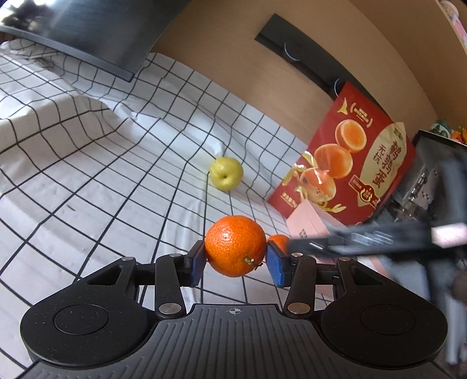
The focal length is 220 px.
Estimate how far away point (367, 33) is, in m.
0.378
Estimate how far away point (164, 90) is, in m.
0.389
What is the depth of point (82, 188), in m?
0.177
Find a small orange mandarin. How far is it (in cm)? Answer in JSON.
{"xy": [235, 245], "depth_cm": 12.4}
